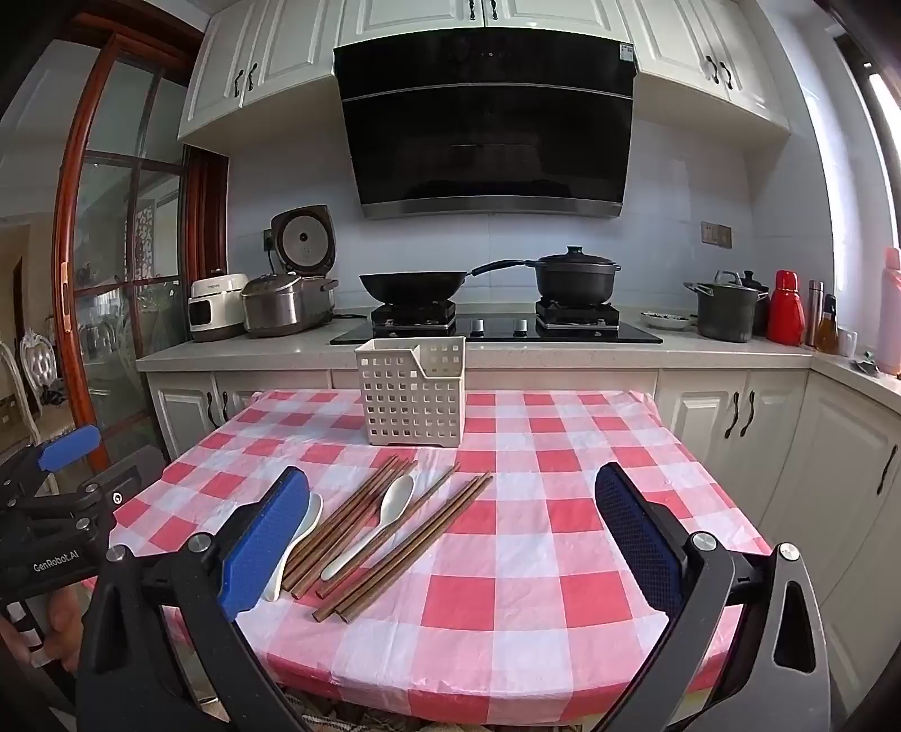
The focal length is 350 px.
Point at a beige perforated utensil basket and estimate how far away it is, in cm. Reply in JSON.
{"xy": [411, 379], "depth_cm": 47.0}
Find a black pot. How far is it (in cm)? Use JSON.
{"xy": [727, 306], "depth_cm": 71.2}
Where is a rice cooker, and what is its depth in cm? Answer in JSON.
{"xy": [214, 303], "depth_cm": 95.9}
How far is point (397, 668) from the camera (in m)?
0.176
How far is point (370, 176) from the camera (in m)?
1.000
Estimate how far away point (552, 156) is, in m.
0.913
